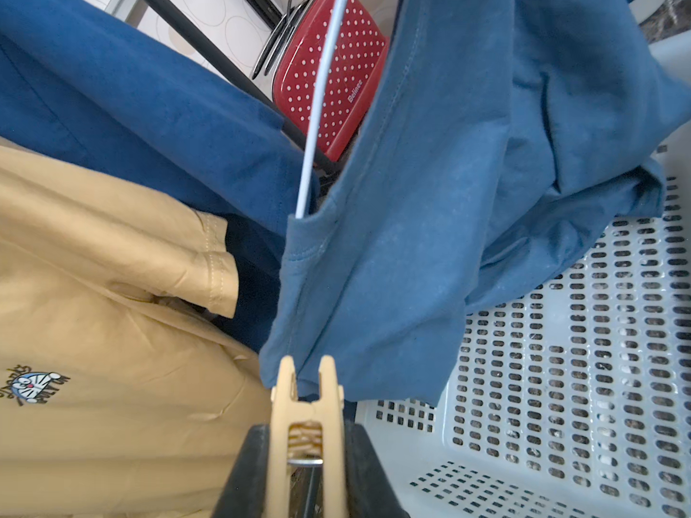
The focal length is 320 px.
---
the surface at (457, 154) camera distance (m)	0.186
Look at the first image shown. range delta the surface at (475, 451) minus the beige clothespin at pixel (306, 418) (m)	0.238
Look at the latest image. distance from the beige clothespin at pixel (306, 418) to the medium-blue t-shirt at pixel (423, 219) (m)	0.137
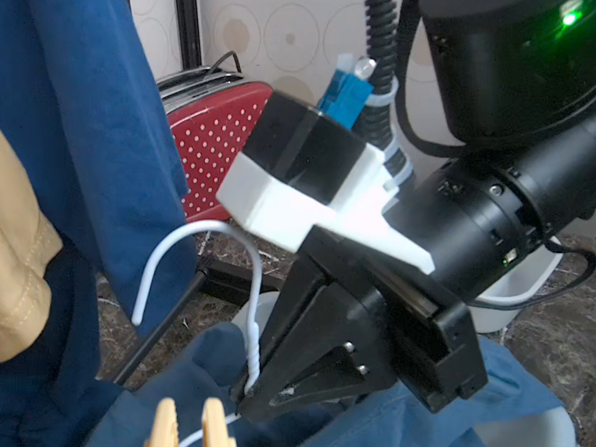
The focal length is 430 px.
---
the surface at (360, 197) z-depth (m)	0.174
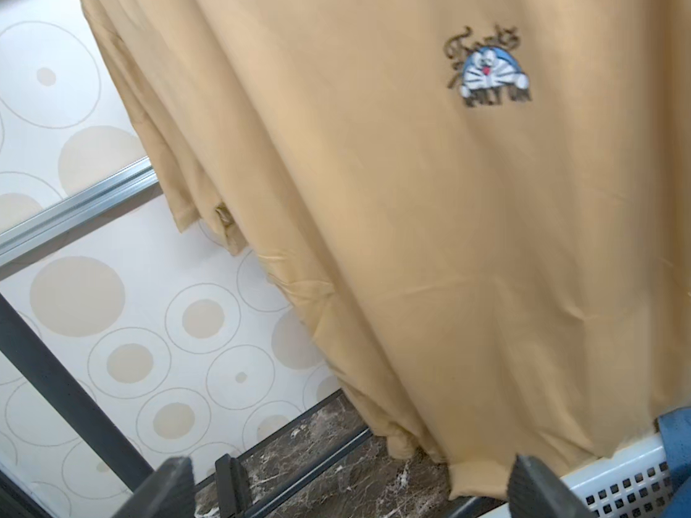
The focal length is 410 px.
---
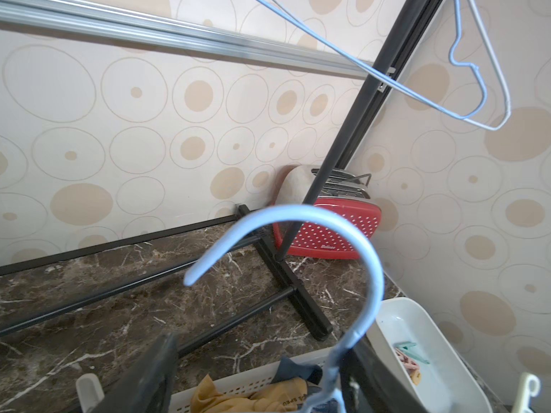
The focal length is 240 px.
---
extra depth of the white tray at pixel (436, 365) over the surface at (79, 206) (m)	0.123
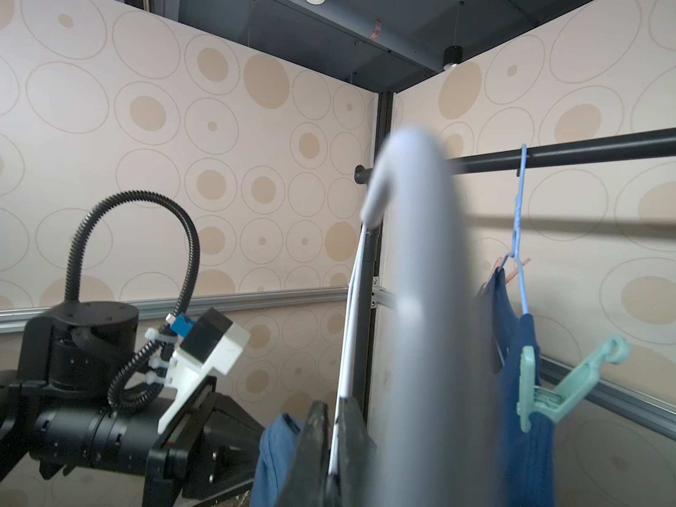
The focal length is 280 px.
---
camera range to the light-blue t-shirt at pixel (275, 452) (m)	0.203
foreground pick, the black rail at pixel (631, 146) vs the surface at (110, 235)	black rail at pixel (631, 146)
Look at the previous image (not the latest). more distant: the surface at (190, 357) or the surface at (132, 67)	surface at (190, 357)
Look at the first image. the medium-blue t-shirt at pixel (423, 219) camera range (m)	0.197
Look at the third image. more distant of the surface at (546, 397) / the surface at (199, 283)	surface at (199, 283)
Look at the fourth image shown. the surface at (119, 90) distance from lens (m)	0.379
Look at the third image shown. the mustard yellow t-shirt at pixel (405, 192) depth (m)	0.312
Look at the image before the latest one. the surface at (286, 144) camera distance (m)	0.694
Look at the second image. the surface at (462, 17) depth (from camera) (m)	0.180
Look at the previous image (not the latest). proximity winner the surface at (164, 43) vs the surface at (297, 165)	surface at (164, 43)
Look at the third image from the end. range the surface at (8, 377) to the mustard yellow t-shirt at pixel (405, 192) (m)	0.565
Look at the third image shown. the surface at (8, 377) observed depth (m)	0.546
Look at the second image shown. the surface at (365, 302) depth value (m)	0.199
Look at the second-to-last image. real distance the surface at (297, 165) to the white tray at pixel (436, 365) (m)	0.594
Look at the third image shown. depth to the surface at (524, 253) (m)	0.299
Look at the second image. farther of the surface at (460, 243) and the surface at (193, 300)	surface at (193, 300)
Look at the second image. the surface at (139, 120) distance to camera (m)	0.188
